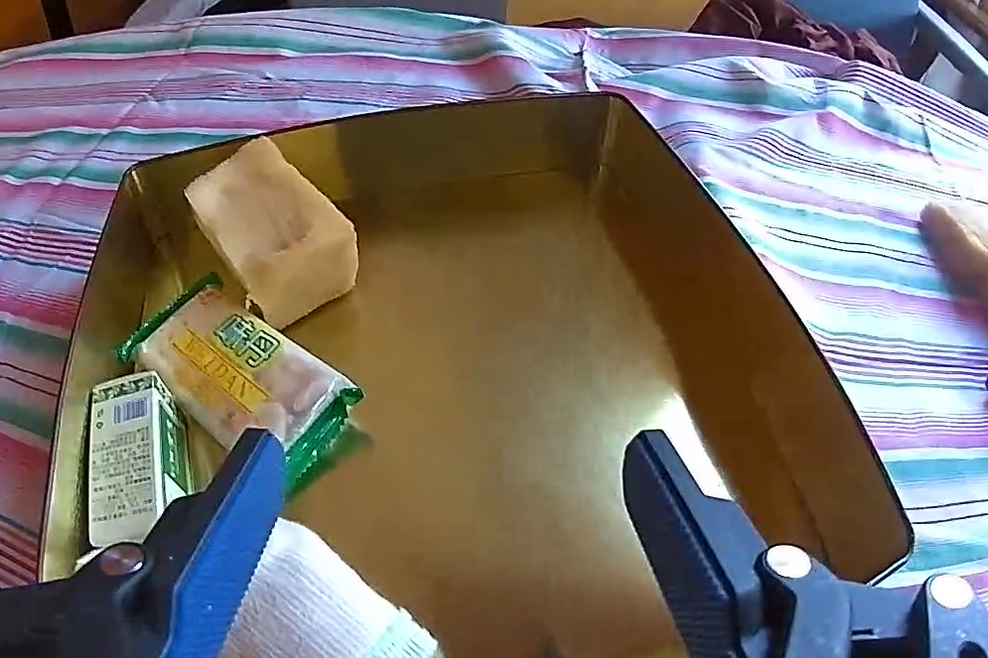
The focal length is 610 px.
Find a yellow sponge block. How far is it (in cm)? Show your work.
Position in the image: (278, 226)
Edge pixels: (226, 265), (327, 197)
Size in the image = sqrt((327 - 226)^2 + (265 - 197)^2) = 122 px
Actual size ≈ 5.4 cm
Distance from the camera = focal length * actual size / size in the image = 610 * 5.4 / 122 = 27.0 cm
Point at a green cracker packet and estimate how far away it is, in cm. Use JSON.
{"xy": [238, 375], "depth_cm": 22.7}
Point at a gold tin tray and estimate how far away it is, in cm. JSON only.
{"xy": [794, 335], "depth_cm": 20.7}
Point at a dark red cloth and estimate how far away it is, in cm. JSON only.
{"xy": [784, 23], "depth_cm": 61.2}
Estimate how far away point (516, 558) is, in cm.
20.2
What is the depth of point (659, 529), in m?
0.089
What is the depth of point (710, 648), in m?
0.065
